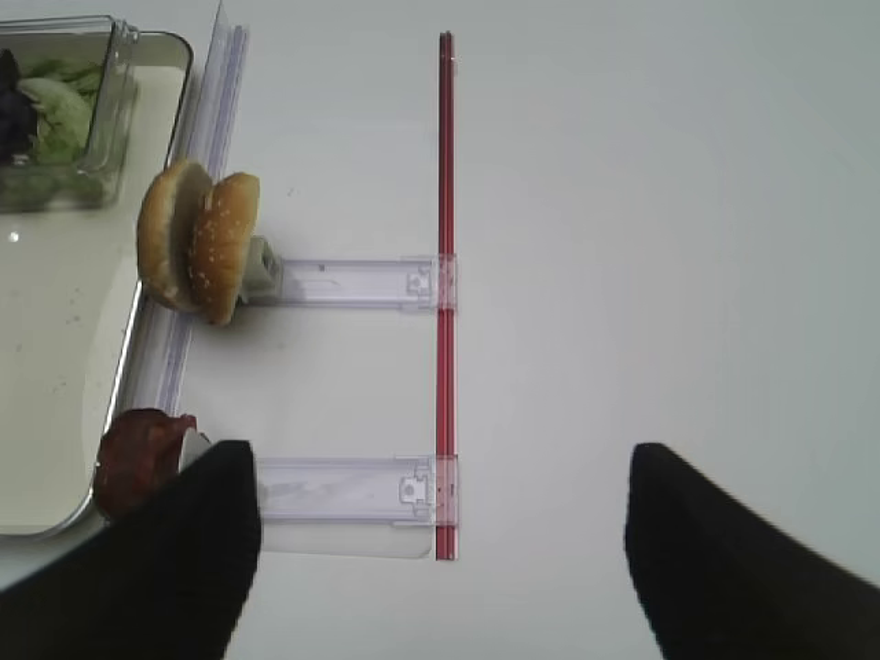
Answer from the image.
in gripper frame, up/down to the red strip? Target offset 0.180 meters down.
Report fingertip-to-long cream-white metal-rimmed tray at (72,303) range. Approximately 0.388 meters.
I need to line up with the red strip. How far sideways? It comes to 0.003 meters right.
